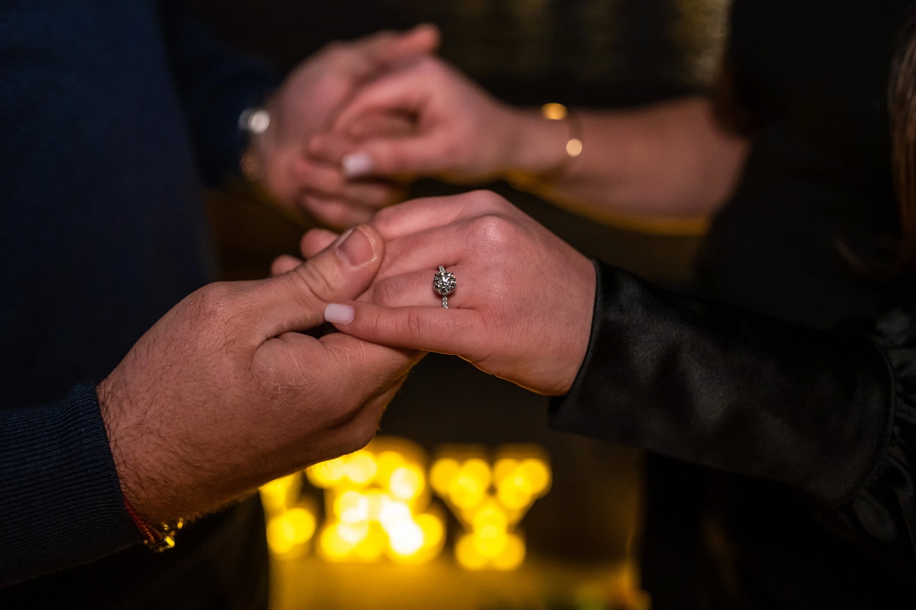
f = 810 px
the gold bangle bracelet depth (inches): 20.5
